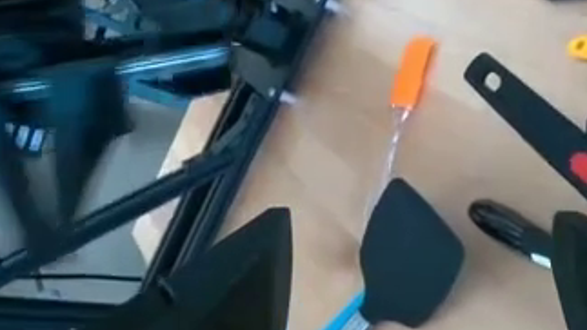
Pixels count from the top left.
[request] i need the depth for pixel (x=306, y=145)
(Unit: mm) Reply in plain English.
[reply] The depth at pixel (x=306, y=145) is 590 mm.
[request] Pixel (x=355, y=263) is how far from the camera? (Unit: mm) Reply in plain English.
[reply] Seen from the camera, pixel (x=355, y=263) lies at a depth of 498 mm.
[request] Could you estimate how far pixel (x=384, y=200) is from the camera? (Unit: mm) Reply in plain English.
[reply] The range from the camera to pixel (x=384, y=200) is 425 mm.
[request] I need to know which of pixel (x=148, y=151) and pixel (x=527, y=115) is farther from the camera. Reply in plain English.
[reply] Seen from the camera, of pixel (x=148, y=151) and pixel (x=527, y=115) the further one is pixel (x=148, y=151).
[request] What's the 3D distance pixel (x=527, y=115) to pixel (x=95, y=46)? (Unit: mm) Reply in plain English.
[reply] The distance separating pixel (x=527, y=115) and pixel (x=95, y=46) is roughly 231 mm.
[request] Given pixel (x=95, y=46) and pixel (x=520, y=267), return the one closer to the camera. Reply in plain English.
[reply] Of pixel (x=95, y=46) and pixel (x=520, y=267), the camera is closer to pixel (x=95, y=46).
